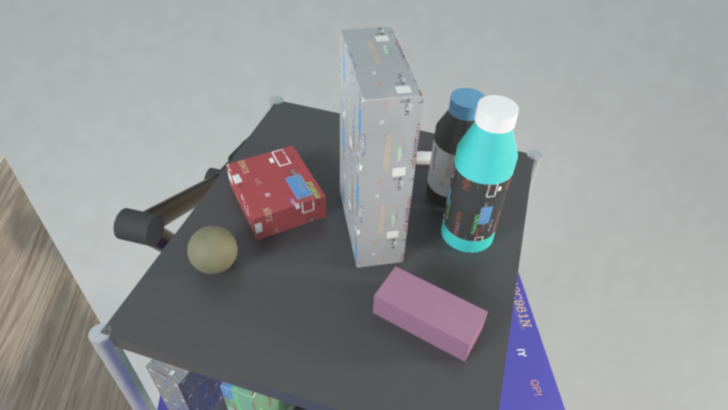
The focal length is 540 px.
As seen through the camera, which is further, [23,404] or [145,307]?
[23,404]

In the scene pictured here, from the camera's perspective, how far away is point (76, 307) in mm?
1193

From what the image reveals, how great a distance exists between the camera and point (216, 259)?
0.430m

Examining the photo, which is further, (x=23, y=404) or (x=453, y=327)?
(x=23, y=404)

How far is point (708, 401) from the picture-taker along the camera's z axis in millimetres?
1976

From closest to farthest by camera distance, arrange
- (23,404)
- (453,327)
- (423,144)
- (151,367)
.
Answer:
1. (453,327)
2. (423,144)
3. (151,367)
4. (23,404)

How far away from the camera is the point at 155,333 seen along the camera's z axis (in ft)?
1.355

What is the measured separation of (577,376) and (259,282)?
190.7 centimetres

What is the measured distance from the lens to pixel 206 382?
917mm

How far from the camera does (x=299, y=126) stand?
60.1cm

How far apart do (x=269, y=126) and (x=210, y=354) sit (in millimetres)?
281

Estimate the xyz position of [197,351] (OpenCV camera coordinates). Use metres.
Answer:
(-0.125, 0.109, 0.403)

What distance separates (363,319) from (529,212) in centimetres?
235.3

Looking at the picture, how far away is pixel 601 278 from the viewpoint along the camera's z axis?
2362 millimetres

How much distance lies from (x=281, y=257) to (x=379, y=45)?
197 mm

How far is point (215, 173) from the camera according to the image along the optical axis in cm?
119.1

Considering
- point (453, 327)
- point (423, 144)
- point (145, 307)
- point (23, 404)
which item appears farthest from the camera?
point (23, 404)

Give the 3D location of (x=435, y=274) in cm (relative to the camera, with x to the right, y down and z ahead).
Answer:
(6.2, 5.9, 46.1)

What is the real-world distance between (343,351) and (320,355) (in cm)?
1.7

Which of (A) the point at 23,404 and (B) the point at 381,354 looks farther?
(A) the point at 23,404

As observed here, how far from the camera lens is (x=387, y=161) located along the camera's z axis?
15.04 inches

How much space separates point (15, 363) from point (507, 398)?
0.908 m

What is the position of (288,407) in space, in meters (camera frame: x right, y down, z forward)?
(-0.093, 0.246, 0.656)
